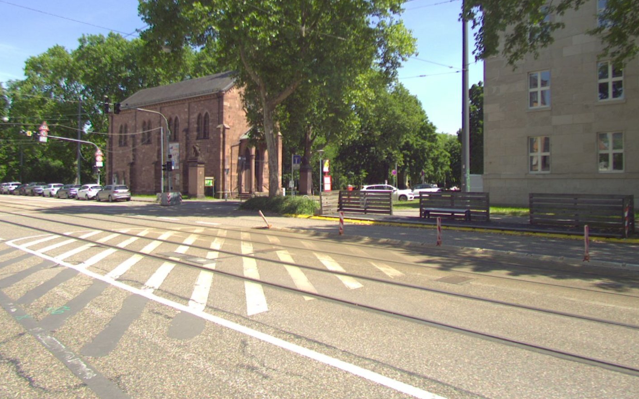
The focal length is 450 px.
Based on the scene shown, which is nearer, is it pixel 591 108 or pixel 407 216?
pixel 407 216

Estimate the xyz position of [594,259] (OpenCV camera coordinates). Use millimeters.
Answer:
(5089, 1069, 8708)

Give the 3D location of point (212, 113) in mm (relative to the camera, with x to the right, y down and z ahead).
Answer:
(-9961, -7794, 41052)

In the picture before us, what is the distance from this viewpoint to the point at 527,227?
1543 cm

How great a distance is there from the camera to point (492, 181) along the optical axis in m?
26.5

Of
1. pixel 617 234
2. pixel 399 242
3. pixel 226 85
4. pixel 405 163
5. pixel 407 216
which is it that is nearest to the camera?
pixel 399 242

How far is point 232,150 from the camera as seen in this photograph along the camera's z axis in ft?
136

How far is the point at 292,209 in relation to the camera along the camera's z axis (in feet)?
76.6

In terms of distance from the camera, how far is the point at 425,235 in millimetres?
13036

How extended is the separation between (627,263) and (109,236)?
11157 mm

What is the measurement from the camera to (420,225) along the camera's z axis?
17.1 m

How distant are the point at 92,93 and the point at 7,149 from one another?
2979 centimetres

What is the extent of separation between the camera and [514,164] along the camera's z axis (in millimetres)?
25744

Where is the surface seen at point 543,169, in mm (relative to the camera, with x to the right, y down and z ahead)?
(12091, -1617, 24930)

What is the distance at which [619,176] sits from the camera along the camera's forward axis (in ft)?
73.9

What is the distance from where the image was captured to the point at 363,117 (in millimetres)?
53822

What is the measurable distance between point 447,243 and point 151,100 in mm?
42529

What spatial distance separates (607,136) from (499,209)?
7.24 meters

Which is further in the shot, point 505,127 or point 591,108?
point 505,127

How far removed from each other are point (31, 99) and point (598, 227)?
7133 cm

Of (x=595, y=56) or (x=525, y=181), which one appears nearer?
(x=595, y=56)

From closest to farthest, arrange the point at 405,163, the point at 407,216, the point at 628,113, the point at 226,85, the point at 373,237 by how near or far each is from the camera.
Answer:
the point at 373,237 < the point at 407,216 < the point at 628,113 < the point at 226,85 < the point at 405,163

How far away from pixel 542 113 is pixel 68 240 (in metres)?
23.6
